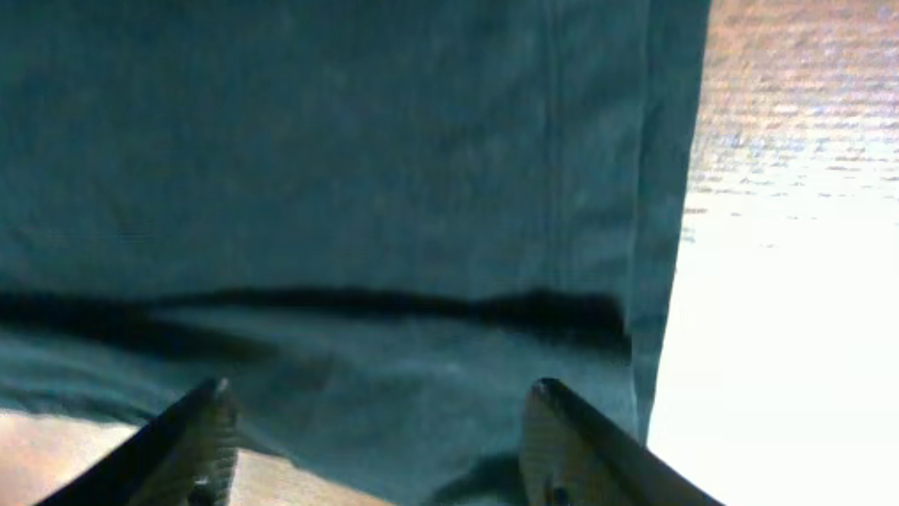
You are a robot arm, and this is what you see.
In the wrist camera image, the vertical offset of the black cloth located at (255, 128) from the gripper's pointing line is 12 mm up.
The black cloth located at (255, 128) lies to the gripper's left.
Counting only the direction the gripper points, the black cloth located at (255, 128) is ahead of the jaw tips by 111 mm.
